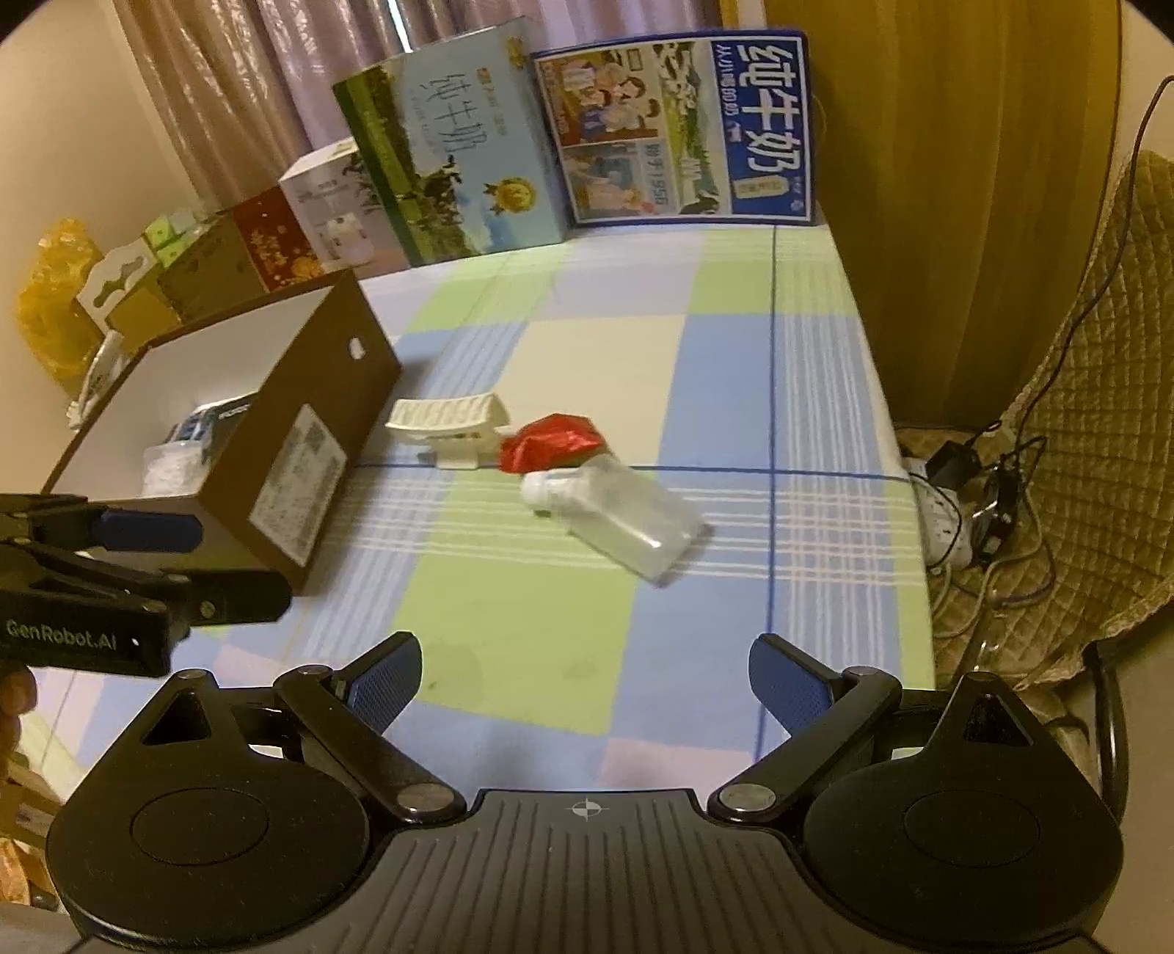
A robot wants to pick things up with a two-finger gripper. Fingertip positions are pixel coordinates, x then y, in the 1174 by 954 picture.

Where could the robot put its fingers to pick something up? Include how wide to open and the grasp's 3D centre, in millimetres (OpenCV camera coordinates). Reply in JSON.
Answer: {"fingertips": [[484, 483], [530, 417]], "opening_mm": 62, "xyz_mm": [-51, -38, 371]}

